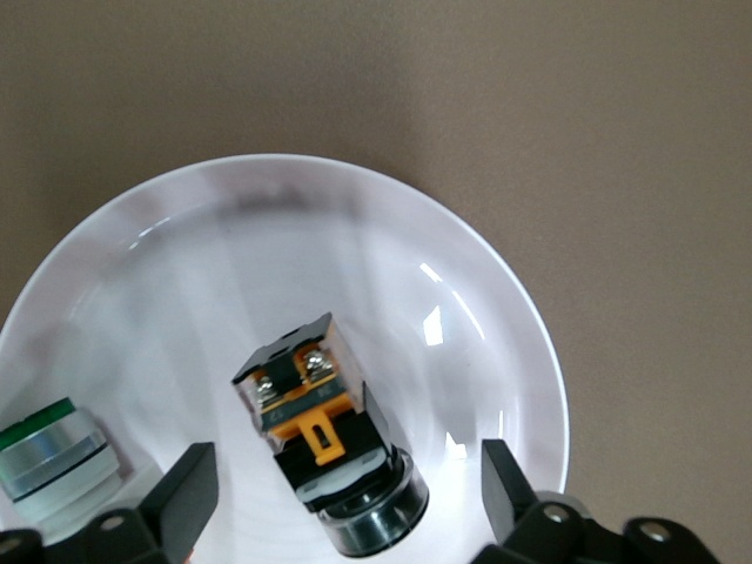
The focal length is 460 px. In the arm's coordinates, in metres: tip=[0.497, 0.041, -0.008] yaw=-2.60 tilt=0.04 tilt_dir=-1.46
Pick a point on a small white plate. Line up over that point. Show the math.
Small white plate: at (223, 253)
Where the gripper would land: (348, 449)
Error right in the picture ≈ -0.037 m
Error up in the picture ≈ 0.072 m
Picture right, in the arm's axes = (cos(yaw), sin(yaw)) = (cos(-2.60), sin(-2.60)) = (-0.857, -0.516)
Picture up, in the arm's axes = (-sin(yaw), cos(yaw)) = (0.516, -0.857)
Move = error right × picture right + error up × picture up = -0.037 × (-0.857, -0.516) + 0.072 × (0.516, -0.857) = (0.069, -0.043) m
New position = tip + move = (0.497, 0.041) + (0.069, -0.043) = (0.566, -0.002) m
Distance to move = √(0.069² + (-0.043)²) = 0.081 m
Lined up before the move (within 0.02 m)? 0.081 ≥ 0.02, so no
